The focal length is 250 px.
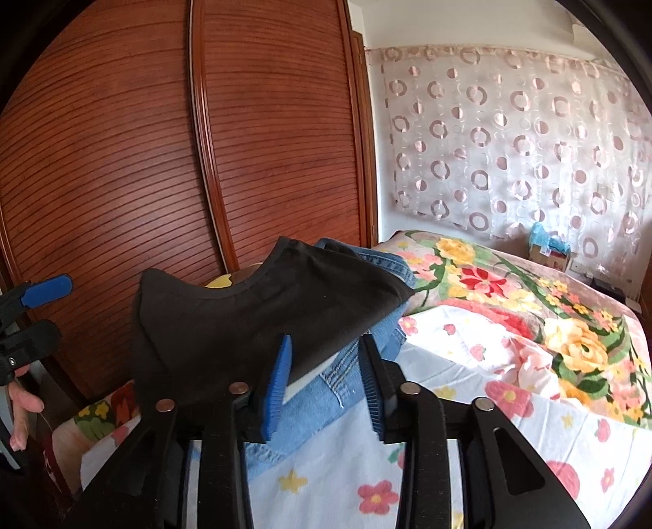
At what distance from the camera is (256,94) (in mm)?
660

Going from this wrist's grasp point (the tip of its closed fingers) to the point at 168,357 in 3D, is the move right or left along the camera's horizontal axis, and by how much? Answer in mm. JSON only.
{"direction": "left", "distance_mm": 105}

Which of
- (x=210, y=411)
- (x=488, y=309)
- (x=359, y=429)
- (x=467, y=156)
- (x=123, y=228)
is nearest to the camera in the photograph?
(x=210, y=411)

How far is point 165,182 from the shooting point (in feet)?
1.973

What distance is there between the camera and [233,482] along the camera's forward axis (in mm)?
40

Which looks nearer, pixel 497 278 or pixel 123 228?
pixel 123 228

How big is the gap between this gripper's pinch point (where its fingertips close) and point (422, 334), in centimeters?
51.2

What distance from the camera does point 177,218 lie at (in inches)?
26.25

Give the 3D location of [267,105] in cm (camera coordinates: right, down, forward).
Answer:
(-19.0, -60.1, 70.5)

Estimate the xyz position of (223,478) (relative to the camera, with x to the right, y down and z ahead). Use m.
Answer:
(-0.022, 0.045, 0.041)

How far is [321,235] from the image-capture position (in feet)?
3.609

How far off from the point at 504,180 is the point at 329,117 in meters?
1.254

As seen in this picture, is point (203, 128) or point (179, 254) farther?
point (179, 254)

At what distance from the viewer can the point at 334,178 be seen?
1.036 meters

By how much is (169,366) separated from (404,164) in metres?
2.087

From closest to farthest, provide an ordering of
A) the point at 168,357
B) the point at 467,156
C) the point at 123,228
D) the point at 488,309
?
1. the point at 168,357
2. the point at 123,228
3. the point at 488,309
4. the point at 467,156

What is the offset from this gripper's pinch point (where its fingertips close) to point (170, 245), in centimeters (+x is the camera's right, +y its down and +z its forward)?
(-47.4, -14.4, 54.9)

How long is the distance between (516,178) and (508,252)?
0.534 metres

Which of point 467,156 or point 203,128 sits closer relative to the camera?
point 203,128

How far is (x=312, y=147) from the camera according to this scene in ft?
2.950

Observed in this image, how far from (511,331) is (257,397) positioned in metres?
0.778

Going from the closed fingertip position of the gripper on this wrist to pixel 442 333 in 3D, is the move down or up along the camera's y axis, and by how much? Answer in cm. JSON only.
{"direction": "down", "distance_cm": 9.5}

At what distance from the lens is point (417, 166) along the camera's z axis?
5.726 ft

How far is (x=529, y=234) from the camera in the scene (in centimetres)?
128.7

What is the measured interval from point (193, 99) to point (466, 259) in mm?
1173

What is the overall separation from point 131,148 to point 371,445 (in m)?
0.825

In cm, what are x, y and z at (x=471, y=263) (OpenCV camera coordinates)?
(61.7, -7.0, 92.9)
